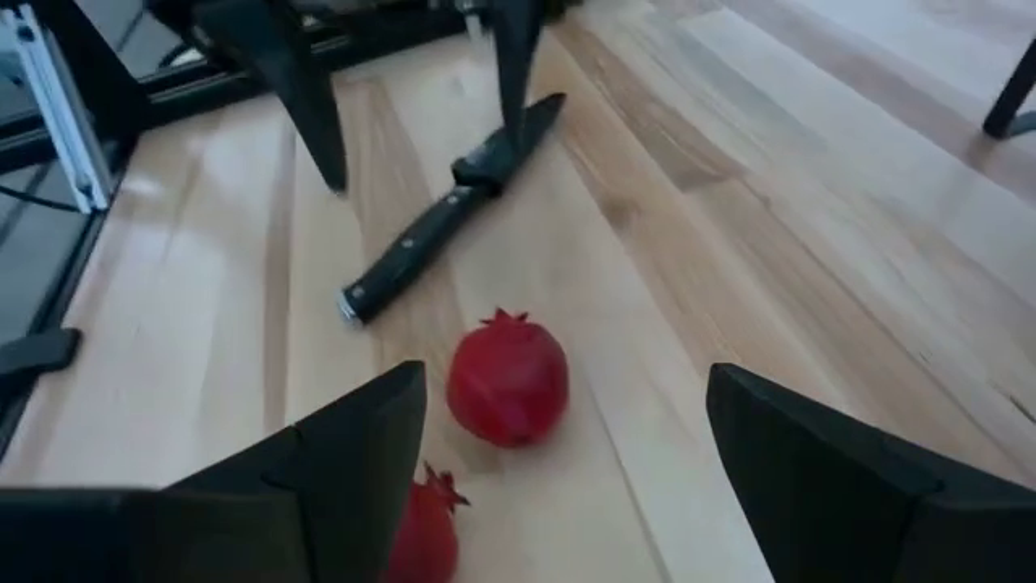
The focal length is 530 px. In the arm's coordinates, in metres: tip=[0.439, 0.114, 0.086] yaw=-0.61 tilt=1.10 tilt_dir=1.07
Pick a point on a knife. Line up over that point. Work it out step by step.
Knife: pixel (488, 169)
Spot straight below the gripper: (608, 534)
Offset right in the picture ≈ -0.046 m
Offset up in the picture ≈ 0.195 m
Picture right, in the arm's axes = (cos(yaw), sin(yaw)) = (cos(-0.61), sin(-0.61)) = (0.820, -0.573)
Picture up, in the arm's axes = (-sin(yaw), cos(yaw)) = (0.573, 0.820)
Move = offset right · picture right + offset up · picture up = -0.046 · (0.820, -0.573) + 0.195 · (0.573, 0.820) = (0.074, 0.186) m
New position = tip + move = (0.439, 0.114) + (0.074, 0.186) = (0.513, 0.300) m
Length of the move = √(0.074² + 0.186²) = 0.200 m
Already lined up (within 0.02 m)? 0.200 ≥ 0.02, so no
